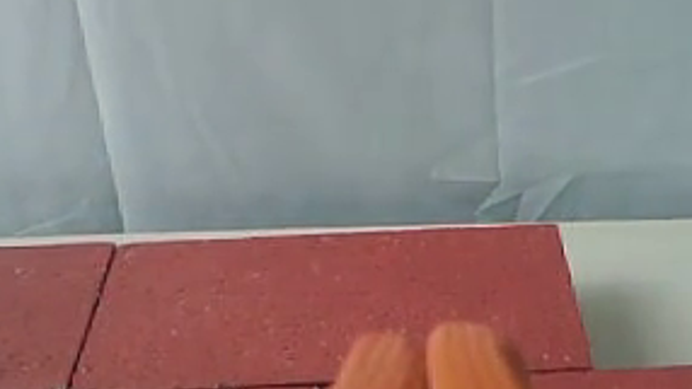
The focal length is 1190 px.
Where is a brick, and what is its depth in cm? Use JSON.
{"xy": [250, 310], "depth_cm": 58.4}
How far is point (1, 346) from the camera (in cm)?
56.4
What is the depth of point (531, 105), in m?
0.737
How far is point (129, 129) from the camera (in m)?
0.745
